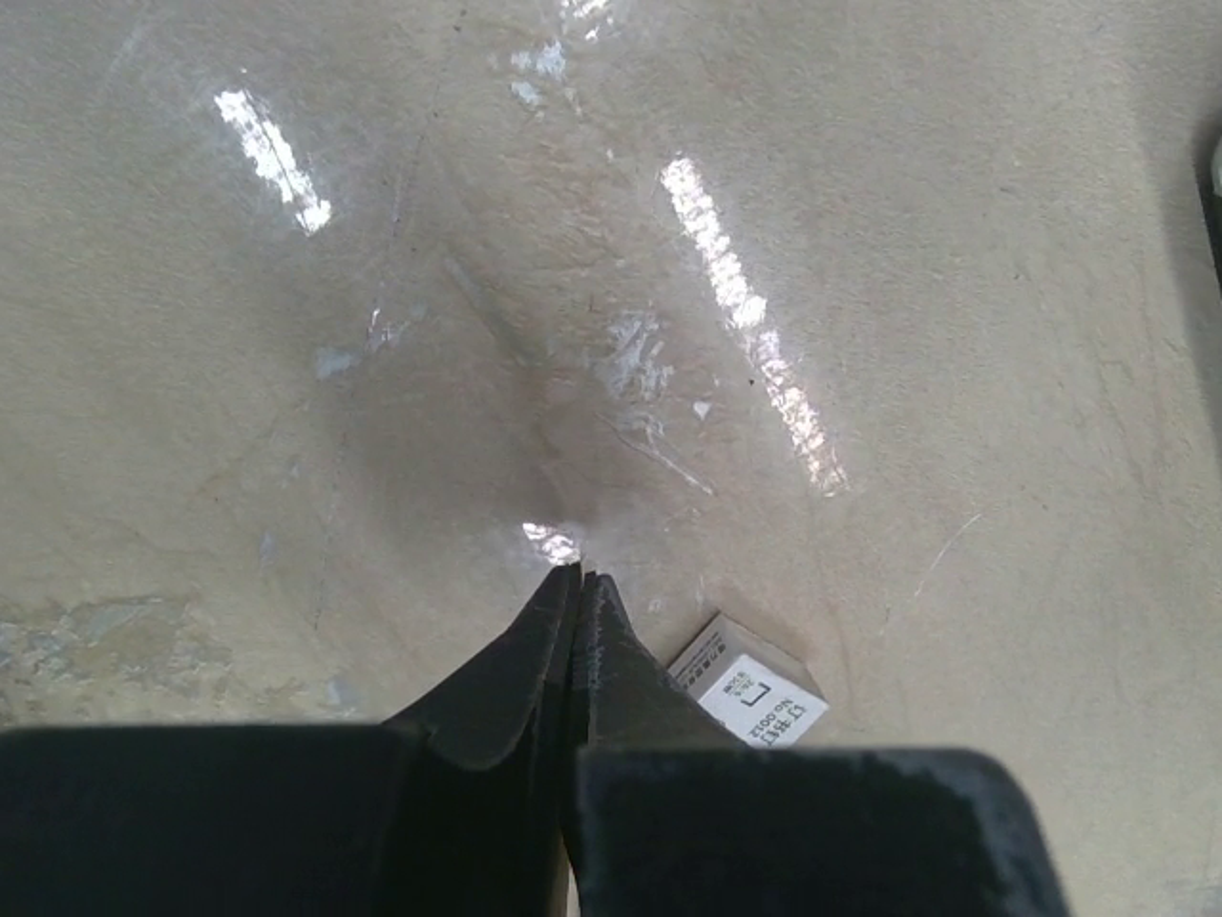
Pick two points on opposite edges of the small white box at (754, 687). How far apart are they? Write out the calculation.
True span ≈ 3.4 cm
Edge pixels: (696, 638), (805, 731)
Span in the image = √((805 - 696)² + (731 - 638)²) = 143 px
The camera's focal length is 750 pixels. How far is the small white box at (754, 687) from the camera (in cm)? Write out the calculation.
Depth = focal length × true span / span in the image = 750 × 3.4 / 143 = 17.8 cm
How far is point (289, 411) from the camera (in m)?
0.15
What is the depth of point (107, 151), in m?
0.12
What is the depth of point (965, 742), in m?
0.20
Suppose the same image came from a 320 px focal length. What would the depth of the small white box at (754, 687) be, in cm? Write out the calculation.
Depth = focal length × true span / span in the image = 320 × 3.4 / 143 = 7.6 cm
